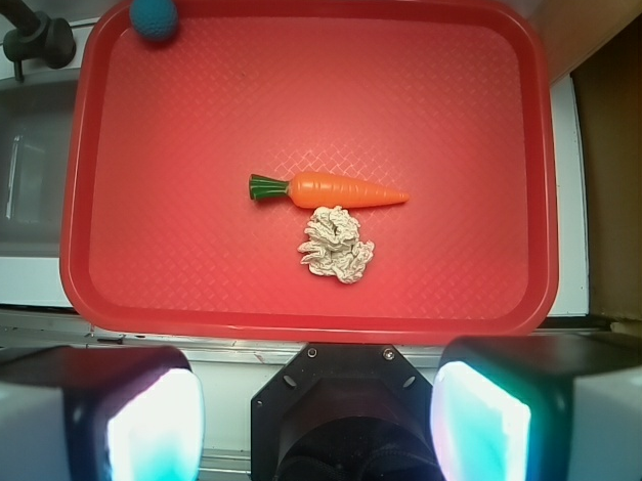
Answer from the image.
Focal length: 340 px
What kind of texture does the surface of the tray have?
It has a raised, crisscross textured pattern.

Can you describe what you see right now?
I see a red tray holding an orange toy carrot, a crumpled beige object and a blue ball in one corner, with a grey sink beside it and my gripper's glowing fingers in front.

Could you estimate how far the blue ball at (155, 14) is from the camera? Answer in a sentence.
The image puts the blue ball at (155, 14) at a depth of 0.275 m.

